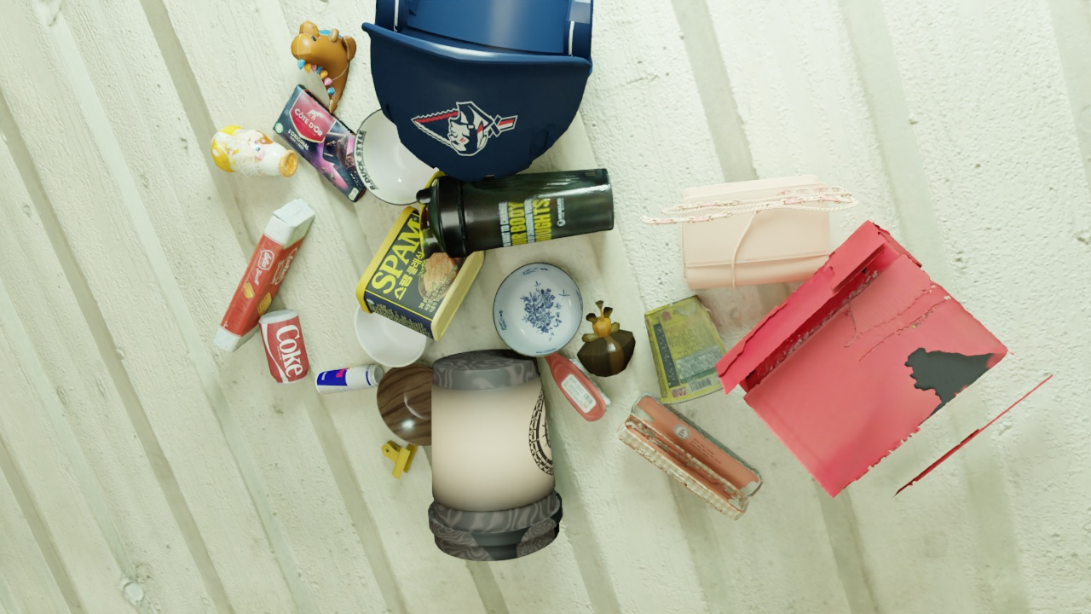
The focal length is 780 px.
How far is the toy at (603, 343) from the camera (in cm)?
94.7
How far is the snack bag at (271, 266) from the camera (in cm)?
106.3
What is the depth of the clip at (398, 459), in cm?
111.2
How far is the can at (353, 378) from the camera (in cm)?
109.2
